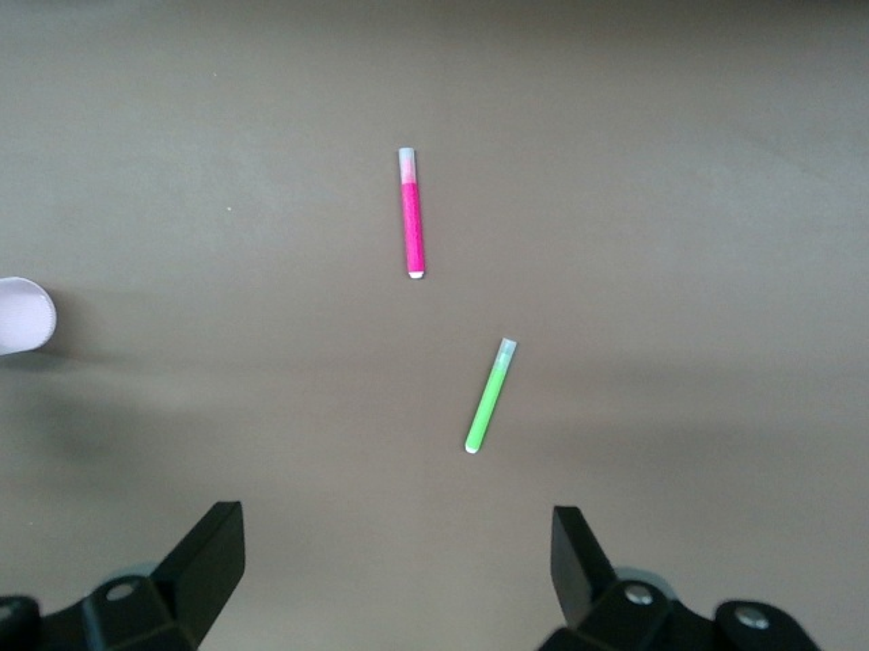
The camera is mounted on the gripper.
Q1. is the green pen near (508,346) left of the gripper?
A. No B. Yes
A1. A.

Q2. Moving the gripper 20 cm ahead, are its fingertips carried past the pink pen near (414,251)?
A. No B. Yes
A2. A.

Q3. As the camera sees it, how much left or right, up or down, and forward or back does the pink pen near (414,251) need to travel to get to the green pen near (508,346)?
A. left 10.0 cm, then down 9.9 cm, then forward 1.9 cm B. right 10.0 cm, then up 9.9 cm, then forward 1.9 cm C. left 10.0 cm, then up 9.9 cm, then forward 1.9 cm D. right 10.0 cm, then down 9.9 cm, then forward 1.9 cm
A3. D.

